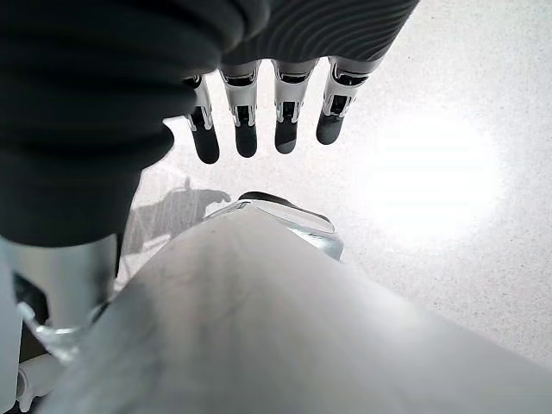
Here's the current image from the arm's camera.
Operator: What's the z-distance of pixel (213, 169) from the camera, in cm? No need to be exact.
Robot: 61 centimetres.
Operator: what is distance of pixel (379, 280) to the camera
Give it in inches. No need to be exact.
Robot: 21 inches.
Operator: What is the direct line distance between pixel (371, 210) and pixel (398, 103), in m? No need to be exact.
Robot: 0.22 metres.
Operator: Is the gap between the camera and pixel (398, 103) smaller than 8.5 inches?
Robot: No.
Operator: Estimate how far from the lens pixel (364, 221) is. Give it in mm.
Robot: 544 millimetres.
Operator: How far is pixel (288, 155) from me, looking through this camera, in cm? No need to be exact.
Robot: 58 centimetres.
